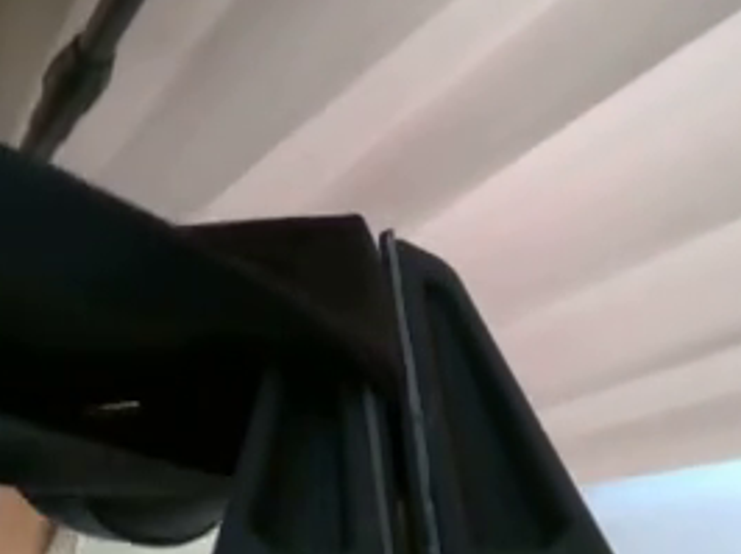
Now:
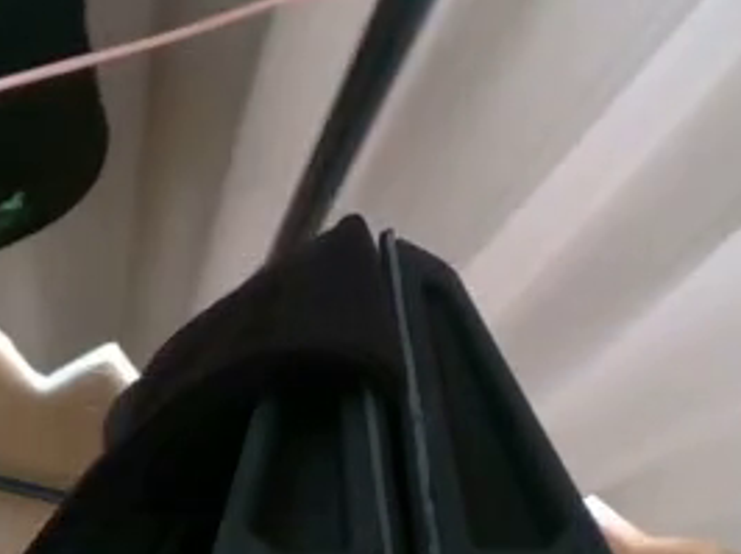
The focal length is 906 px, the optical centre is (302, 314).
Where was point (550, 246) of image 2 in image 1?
[388, 124]
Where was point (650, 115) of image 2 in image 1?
[505, 7]
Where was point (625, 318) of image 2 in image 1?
[438, 212]
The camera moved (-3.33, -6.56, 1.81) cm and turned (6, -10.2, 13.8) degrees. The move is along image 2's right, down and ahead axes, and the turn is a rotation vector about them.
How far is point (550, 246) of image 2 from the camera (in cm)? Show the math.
Match in image 1: (388, 124)
Lens distortion: small
With the camera's turn undone = (388, 124) rotated by (-6, 10.2, -13.8) degrees = (513, 182)
Shift in y = 182 − 246 = -64 px
Pixels from centre = 182 − 314 = -132 px
Depth = (focal length × move down − pixels from centre × move ahead) ÷ shift = (906 × (-6.56) − (-132) × 1.81) ÷ (-64) = (-5943.36 − (-238.92)) ÷ (-64) = -5704.44 ÷ (-64) = 89.1 cm
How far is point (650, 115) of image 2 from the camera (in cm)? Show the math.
Match in image 1: (505, 7)
Lens distortion: small
With the camera's turn undone = (505, 7) rotated by (-6, 10.2, -13.8) degrees = (601, 37)
Shift in y = 37 − 115 = -78 px
Pixels from centre = 37 − 314 = -277 px
Depth = (focal length × move down − pixels from centre × move ahead) ÷ shift = (906 × (-6.56) − (-277) × 1.81) ÷ (-78) = (-5943.36 − (-501.37)) ÷ (-78) = -5441.99 ÷ (-78) = 69.8 cm
